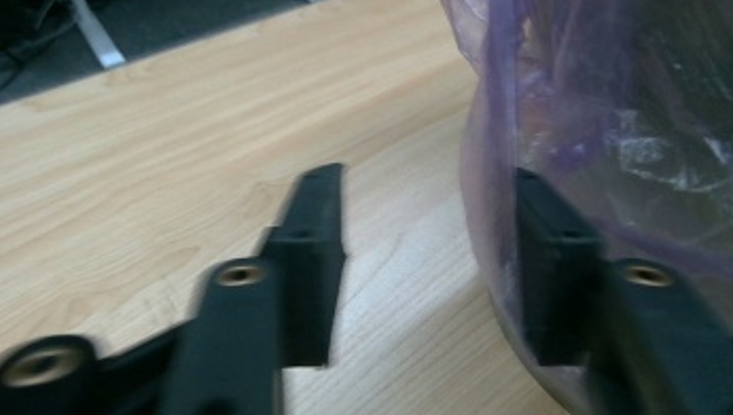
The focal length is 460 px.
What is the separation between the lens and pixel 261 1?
5.806ft

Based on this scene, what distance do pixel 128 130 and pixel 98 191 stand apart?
0.172 ft

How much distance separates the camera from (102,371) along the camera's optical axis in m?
0.064

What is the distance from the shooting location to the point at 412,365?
0.635 feet

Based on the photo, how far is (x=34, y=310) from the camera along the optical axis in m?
0.210

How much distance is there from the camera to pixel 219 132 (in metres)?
0.291

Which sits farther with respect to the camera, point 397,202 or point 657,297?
point 397,202

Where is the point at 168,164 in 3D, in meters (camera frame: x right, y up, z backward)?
(-0.116, 0.026, -0.272)

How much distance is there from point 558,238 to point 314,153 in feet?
0.703

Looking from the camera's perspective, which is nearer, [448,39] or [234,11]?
[448,39]

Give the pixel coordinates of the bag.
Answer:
(674, 102)

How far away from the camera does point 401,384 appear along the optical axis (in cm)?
18.8

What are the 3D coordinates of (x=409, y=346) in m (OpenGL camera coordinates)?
(0.019, -0.060, -0.199)

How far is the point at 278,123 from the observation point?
297mm

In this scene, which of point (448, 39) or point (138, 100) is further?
point (448, 39)

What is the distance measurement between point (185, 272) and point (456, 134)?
178mm

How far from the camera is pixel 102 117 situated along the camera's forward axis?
11.76 inches

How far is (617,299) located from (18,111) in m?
0.360
